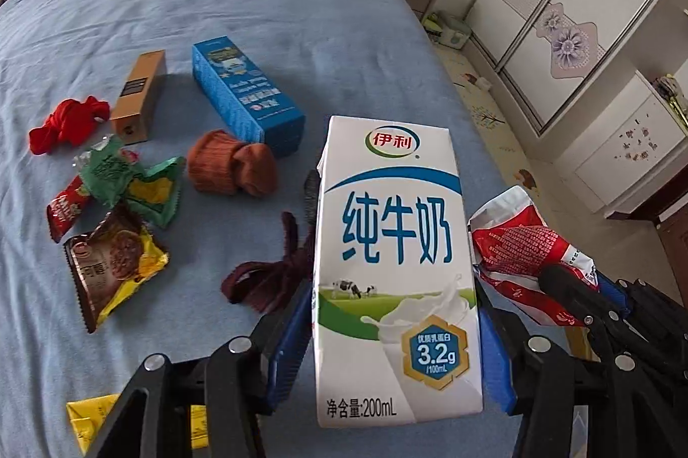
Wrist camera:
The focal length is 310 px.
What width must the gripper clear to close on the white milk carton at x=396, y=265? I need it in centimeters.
5.1 cm
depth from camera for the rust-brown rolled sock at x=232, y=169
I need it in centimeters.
21.8 cm
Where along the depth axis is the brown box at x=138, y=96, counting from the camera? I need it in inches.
8.3 in
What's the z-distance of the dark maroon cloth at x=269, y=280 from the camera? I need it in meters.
0.193 m
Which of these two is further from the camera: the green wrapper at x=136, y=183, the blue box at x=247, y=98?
The blue box
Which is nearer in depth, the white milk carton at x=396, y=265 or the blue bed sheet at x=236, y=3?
The white milk carton
